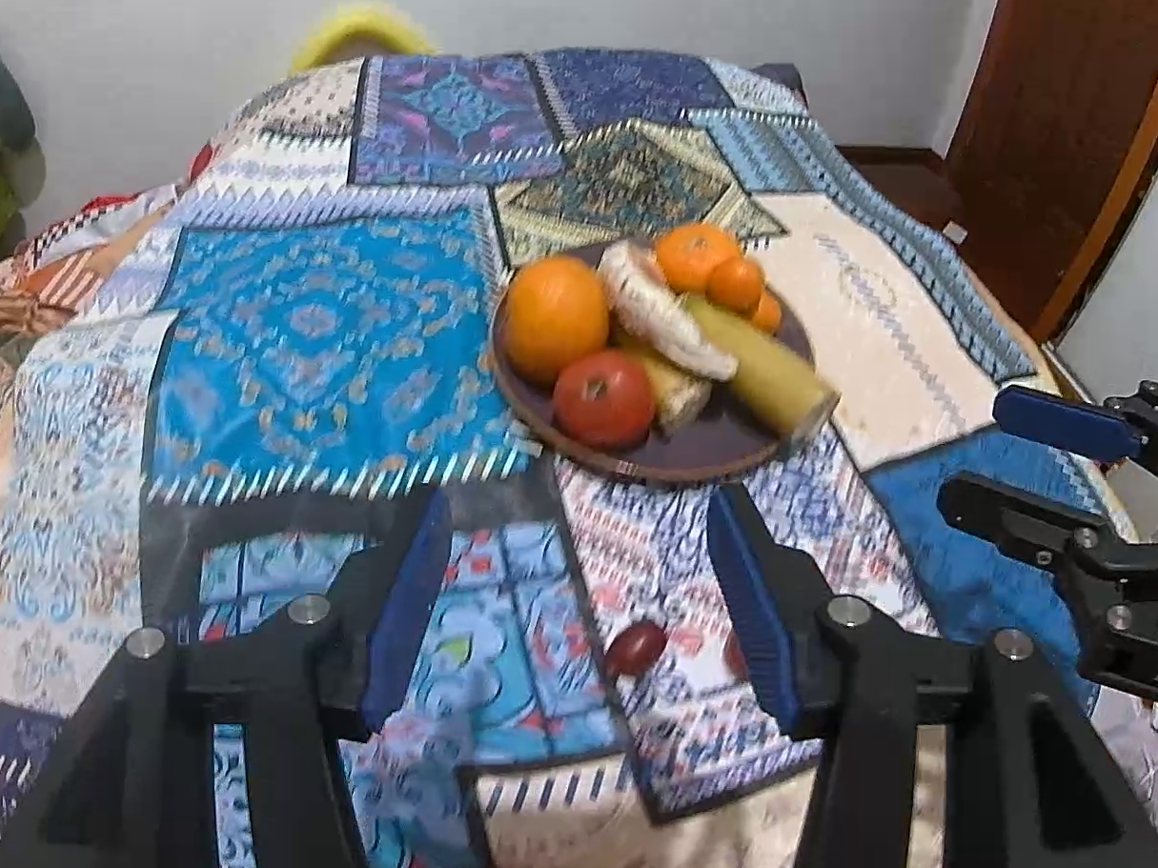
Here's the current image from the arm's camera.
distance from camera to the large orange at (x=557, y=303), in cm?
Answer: It's about 29.3 cm away.
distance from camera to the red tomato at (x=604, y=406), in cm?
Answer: It's about 27.2 cm away.
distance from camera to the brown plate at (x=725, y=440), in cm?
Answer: It's about 30.9 cm away.
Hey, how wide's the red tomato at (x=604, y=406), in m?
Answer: Something like 0.047 m.
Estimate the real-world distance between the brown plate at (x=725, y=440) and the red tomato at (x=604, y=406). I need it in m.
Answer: That's roughly 0.080 m.
